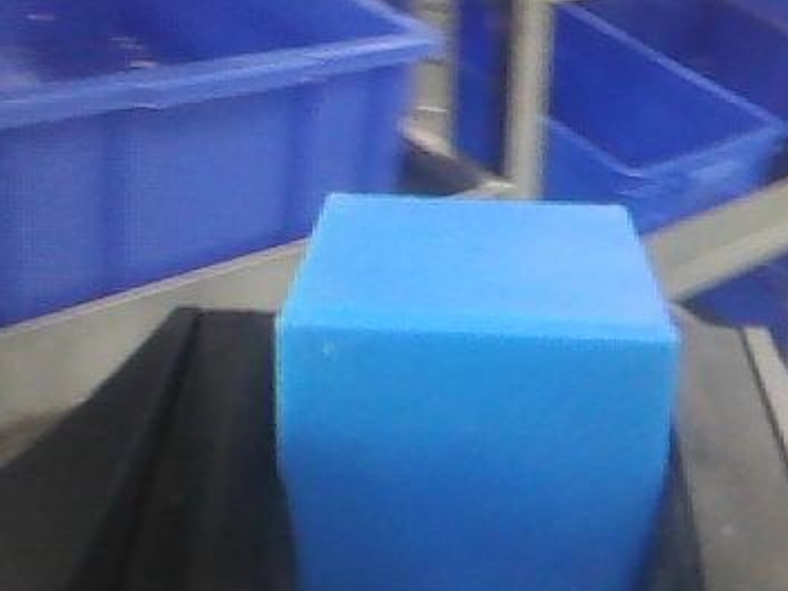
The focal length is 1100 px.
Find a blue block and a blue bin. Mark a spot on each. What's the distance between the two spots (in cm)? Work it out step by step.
Blue block: at (476, 378), depth ~ 8.8 cm
Blue bin: at (110, 92), depth ~ 63.2 cm
Difference across the image ~ 19.8 cm
Depth difference = 63.2 - 8.8 = 54.4 cm
Straight-line distance = sqrt(difference across the image**2 + depth difference**2) = sqrt(19.8**2 + 54.4**2) = 57.9 cm
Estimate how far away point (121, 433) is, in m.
0.088
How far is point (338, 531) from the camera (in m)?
0.095
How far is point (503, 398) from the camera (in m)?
0.089
